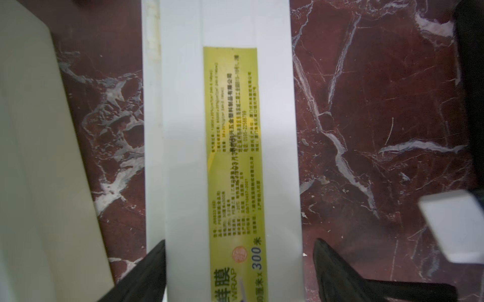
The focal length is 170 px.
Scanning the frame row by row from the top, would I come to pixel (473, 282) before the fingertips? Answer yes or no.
no
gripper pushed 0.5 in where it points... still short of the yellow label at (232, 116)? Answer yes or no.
yes
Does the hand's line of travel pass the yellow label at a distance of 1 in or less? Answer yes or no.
no
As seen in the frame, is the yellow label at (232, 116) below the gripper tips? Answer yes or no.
no
